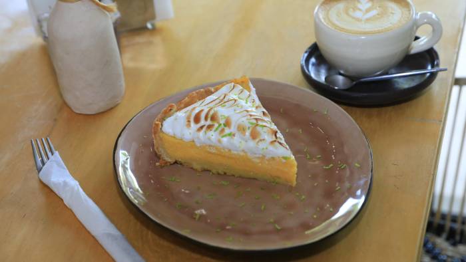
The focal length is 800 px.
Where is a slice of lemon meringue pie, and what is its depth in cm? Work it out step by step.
Pixel: (224, 135)
Opposite edges: (158, 116), (293, 156)
Size in pixels = √((293 - 158)² + (156 - 116)²) = 141 px
Actual size ≈ 12.6 cm
Depth = focal length × actual size / size in pixels = 800 × 12.6 / 141 = 71.5 cm
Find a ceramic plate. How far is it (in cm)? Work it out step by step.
Pixel: (253, 198)
Opposite edges: (122, 188), (371, 168)
Size in pixels = √((371 - 122)² + (188 - 168)²) = 250 px
Actual size ≈ 21.6 cm
Depth = focal length × actual size / size in pixels = 800 × 21.6 / 250 = 69.1 cm
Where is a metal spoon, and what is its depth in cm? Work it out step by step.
Pixel: (351, 82)
Opposite edges: (327, 82), (445, 69)
Size in pixels = √((445 - 327)² + (82 - 69)²) = 119 px
Actual size ≈ 12.1 cm
Depth = focal length × actual size / size in pixels = 800 × 12.1 / 119 = 81.3 cm
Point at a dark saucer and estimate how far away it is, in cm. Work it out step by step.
Pixel: (371, 89)
Opposite edges: (305, 77), (433, 80)
Size in pixels = √((433 - 305)² + (80 - 77)²) = 128 px
Actual size ≈ 12.9 cm
Depth = focal length × actual size / size in pixels = 800 × 12.9 / 128 = 80.6 cm
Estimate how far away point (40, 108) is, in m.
0.832
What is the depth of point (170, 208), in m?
0.670
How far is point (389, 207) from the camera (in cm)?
68.8
